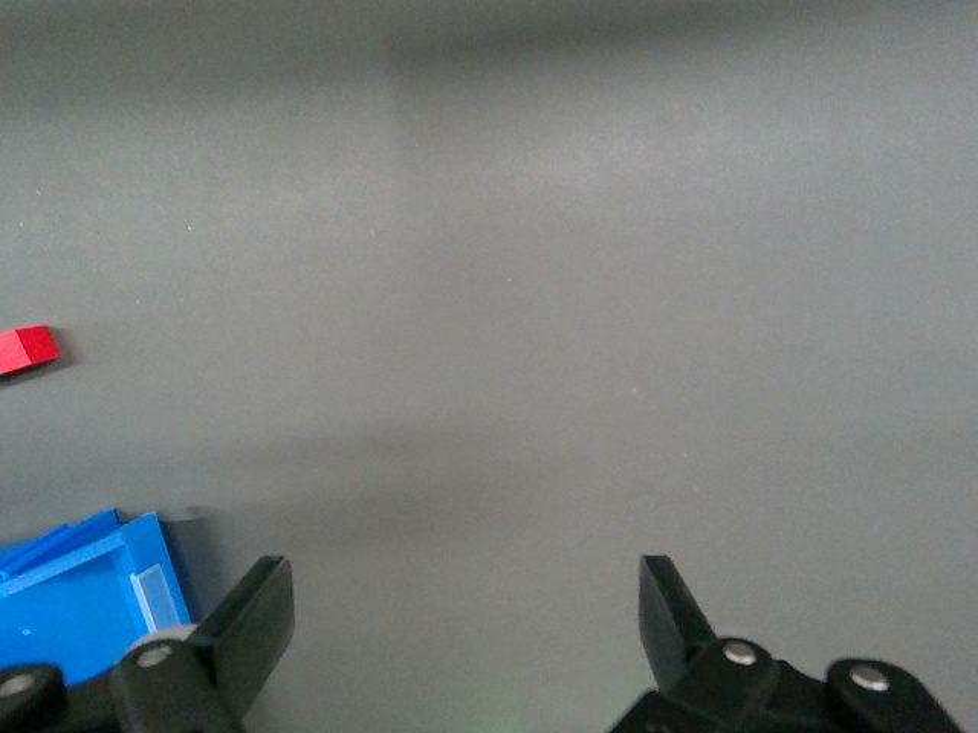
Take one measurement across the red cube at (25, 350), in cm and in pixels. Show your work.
Actual span: about 3.8 cm
Endpoints: (20, 328), (30, 366)
Span in pixels = sqrt((30 - 20)^2 + (366 - 328)^2) = 39 px
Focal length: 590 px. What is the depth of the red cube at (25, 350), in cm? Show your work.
Distance from the camera = focal length * actual span / span in pixels = 590 * 3.8 / 39 = 57.5 cm
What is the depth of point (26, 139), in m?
0.55
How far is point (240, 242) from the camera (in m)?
0.56
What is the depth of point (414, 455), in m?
0.60
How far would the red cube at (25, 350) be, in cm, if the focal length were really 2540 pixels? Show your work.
Distance from the camera = focal length * actual span / span in pixels = 2540 * 3.8 / 39 = 247.5 cm
